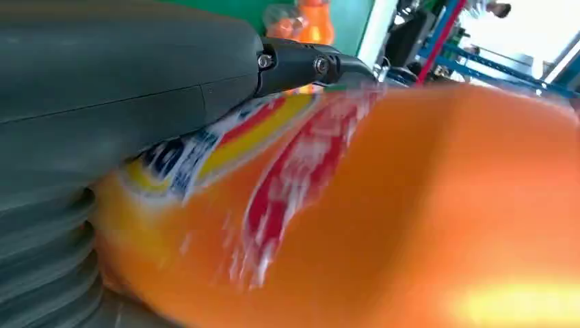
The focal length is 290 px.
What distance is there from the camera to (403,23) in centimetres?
95.2
